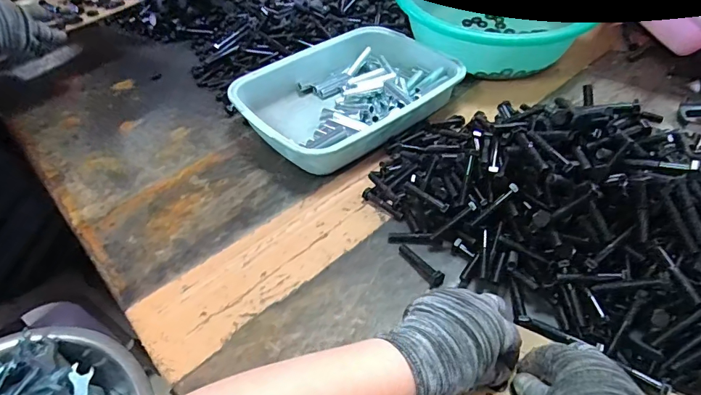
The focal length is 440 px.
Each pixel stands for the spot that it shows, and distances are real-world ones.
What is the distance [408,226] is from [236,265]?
202 millimetres

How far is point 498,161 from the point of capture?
0.46m

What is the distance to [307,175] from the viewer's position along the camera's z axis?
0.59 metres

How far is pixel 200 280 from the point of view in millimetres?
479

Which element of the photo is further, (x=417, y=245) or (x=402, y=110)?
(x=402, y=110)

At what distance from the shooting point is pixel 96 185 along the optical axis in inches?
23.97

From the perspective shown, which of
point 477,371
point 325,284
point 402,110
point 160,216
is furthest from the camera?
point 402,110

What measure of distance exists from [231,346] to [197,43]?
72.7 cm

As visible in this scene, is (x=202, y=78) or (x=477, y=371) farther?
(x=202, y=78)

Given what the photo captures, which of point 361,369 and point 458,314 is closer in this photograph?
point 361,369

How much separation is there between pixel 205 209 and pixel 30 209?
36.7 centimetres

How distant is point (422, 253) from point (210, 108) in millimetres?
461

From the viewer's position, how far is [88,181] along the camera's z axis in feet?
2.02

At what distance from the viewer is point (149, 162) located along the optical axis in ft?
2.10

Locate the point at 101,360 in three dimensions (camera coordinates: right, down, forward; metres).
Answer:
(-0.334, 0.219, 0.587)

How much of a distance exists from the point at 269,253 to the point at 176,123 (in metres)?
0.34

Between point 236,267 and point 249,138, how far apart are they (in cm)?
24.7

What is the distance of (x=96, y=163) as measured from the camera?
0.65 m

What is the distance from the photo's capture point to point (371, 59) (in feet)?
2.57

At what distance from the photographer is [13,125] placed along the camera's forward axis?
0.73 metres

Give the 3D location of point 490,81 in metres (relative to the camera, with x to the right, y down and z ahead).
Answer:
(0.240, -0.199, 0.750)

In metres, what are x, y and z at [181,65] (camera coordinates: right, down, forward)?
(-0.338, -0.263, 0.871)

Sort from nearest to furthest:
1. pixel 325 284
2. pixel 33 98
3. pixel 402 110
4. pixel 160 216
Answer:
pixel 325 284 < pixel 160 216 < pixel 402 110 < pixel 33 98
